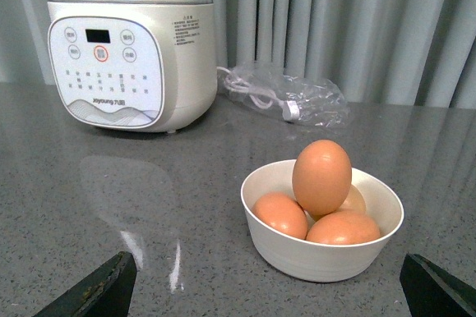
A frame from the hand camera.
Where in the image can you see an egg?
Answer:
<321, 176>
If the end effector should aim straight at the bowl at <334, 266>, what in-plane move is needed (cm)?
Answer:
5.5 cm right, 7.9 cm down
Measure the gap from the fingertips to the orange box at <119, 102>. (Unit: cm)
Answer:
no orange box in this image
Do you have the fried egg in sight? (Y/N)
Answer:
N
